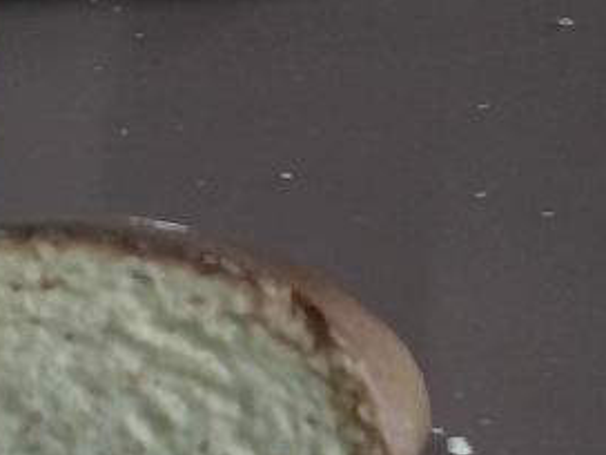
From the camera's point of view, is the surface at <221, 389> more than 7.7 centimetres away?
yes
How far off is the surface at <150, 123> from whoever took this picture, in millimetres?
369
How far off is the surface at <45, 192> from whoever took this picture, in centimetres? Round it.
39
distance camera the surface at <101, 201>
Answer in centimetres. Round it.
38
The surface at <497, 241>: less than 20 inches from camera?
yes
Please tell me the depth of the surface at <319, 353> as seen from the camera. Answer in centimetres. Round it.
15
